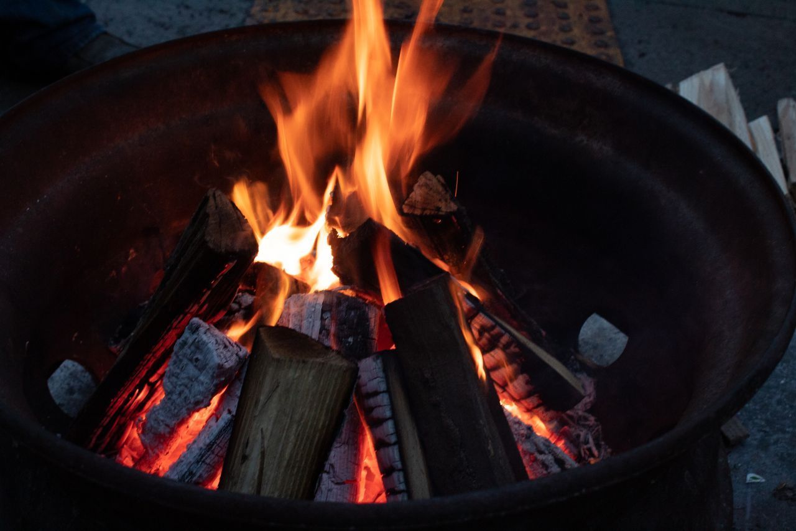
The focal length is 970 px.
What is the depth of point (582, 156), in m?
0.908
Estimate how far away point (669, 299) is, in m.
0.848
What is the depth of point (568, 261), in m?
0.967
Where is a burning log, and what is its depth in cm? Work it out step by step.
Pixel: (170, 314)
Edge pixels: (89, 446), (237, 209)
Apparent span = √((237 − 89)² + (446 − 209)²) = 279 px
Physical span ≈ 22.7 cm
Depth = focal length × physical span / apparent span = 970 × 22.7 / 279 = 78.9 cm
